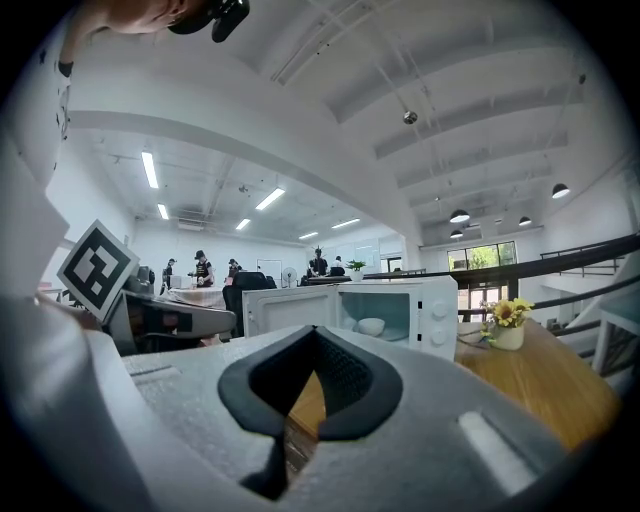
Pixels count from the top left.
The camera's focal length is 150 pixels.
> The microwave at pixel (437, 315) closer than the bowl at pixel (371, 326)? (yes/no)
Yes
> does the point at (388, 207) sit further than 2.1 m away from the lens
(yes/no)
Yes
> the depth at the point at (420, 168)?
Approx. 3.4 m
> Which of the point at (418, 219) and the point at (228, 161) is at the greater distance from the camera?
The point at (418, 219)
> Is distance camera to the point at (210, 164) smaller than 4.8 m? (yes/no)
Yes
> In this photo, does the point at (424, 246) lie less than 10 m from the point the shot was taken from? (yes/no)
Yes
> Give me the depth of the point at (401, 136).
Approx. 2.5 m
